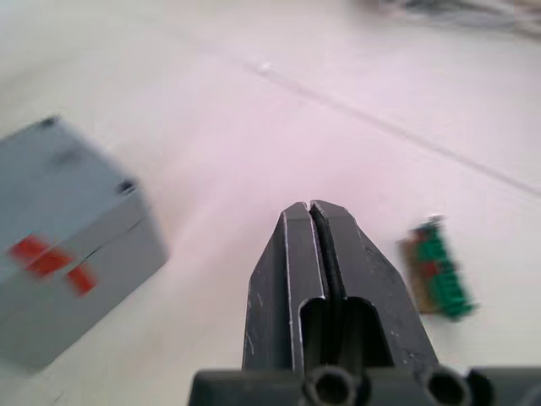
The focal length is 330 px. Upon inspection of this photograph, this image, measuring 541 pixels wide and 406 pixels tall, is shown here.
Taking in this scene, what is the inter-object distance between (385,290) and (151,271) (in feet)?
0.441

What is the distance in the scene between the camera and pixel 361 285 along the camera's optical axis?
0.064 m

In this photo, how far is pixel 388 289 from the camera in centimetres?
6.5

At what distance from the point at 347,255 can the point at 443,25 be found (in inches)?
16.58

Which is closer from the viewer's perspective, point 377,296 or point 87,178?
point 377,296

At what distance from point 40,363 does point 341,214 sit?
14.6cm

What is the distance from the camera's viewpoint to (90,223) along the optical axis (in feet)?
0.399

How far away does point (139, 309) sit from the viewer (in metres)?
0.159

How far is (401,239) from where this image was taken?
0.186 m

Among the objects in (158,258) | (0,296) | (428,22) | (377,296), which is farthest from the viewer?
(428,22)

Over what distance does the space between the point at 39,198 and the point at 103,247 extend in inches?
1.16

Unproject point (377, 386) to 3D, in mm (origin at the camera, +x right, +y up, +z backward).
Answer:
(16, -27, -49)

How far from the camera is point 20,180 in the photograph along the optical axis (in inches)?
4.96

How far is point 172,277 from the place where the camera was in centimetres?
17.0

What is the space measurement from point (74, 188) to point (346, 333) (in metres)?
0.112

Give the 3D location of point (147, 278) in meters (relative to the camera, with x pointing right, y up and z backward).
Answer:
(-0.063, -0.039, -0.169)

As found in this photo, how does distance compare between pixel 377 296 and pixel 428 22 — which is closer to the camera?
pixel 377 296

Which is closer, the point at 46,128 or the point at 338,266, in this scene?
the point at 338,266

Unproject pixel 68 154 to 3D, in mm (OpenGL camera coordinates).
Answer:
(-86, 20, -138)

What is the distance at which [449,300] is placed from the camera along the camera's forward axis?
149 millimetres

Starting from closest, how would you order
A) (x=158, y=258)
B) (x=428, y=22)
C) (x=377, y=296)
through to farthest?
(x=377, y=296) < (x=158, y=258) < (x=428, y=22)

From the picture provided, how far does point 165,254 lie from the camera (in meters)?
0.171
